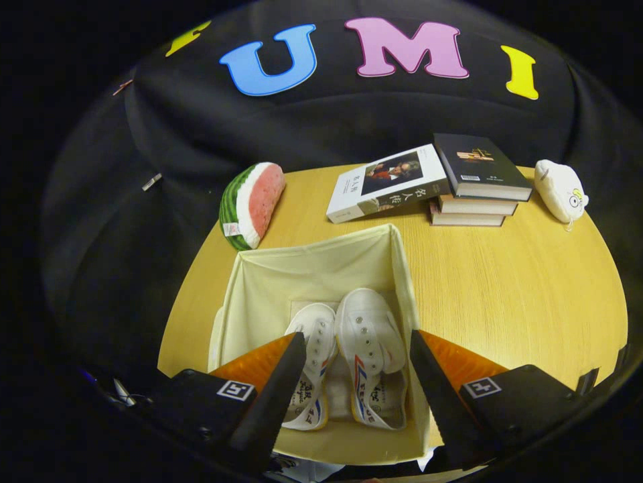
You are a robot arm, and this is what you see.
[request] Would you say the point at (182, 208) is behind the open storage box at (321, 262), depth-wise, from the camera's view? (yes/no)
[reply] Yes.
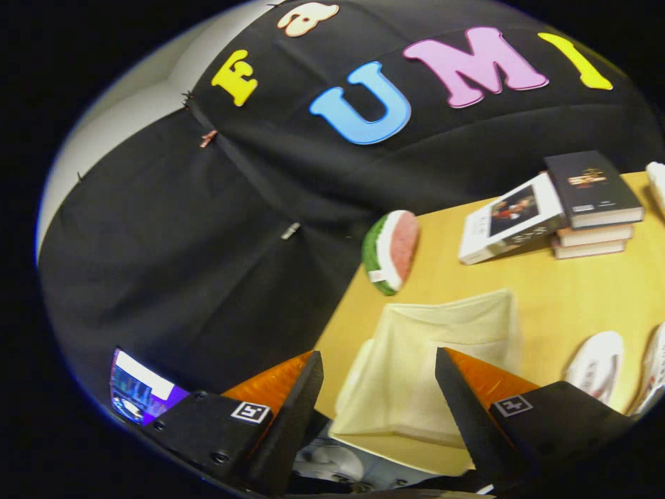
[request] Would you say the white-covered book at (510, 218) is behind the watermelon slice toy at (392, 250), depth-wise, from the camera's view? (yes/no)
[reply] No.
